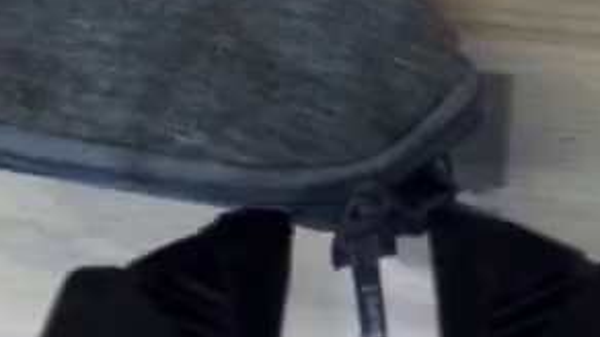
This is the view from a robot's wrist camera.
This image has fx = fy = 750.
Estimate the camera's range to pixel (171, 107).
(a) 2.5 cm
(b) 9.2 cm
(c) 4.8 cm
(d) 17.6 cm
d
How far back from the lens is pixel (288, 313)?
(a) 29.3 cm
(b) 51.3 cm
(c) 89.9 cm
a
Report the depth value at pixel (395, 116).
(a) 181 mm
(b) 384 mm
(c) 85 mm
a
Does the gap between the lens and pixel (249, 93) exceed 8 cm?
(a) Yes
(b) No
a
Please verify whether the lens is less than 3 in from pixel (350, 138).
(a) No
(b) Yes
a
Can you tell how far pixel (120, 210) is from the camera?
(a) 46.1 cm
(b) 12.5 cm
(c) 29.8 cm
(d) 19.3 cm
c
